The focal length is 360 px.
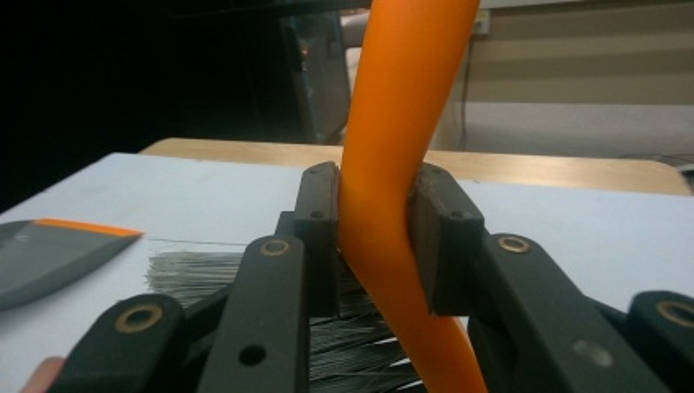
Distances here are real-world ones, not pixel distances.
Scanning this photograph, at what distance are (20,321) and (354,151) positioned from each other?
0.387 meters

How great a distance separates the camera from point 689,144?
3.861 ft

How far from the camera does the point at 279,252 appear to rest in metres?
0.070

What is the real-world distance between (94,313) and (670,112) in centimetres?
157.9

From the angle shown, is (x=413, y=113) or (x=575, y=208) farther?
(x=575, y=208)

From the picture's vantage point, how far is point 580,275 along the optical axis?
269mm

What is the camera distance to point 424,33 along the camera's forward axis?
0.075 m

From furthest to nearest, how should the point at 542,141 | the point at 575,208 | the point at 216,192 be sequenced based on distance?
the point at 542,141
the point at 216,192
the point at 575,208

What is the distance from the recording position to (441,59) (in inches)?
3.06

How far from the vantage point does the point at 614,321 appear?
0.063 metres

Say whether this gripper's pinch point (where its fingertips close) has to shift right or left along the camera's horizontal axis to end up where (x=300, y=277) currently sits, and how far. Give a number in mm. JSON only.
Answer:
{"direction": "left", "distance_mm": 17}

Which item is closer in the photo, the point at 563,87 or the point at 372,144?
the point at 372,144

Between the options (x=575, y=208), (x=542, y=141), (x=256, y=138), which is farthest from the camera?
(x=256, y=138)

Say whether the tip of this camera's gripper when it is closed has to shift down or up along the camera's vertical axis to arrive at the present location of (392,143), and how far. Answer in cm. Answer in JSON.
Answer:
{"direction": "up", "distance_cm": 1.9}

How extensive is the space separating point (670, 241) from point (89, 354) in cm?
37.9

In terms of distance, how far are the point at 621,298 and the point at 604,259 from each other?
4.0 centimetres

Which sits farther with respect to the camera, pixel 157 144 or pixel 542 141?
pixel 542 141

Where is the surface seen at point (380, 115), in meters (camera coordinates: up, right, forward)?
(0.018, 0.008, 0.081)

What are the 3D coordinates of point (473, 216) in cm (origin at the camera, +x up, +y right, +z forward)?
(-0.4, 2.7, 7.5)

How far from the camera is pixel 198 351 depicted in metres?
0.063

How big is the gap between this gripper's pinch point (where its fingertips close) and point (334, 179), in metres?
0.023

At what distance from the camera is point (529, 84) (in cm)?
129.7

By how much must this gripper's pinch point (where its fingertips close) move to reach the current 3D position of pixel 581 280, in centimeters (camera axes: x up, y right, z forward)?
(-5.7, 16.8, 15.3)

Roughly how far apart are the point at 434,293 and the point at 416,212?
0.021 m

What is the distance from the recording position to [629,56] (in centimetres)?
112.7

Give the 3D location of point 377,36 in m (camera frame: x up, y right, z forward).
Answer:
(0.035, 0.007, 0.078)

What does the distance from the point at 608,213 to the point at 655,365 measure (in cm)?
32.9
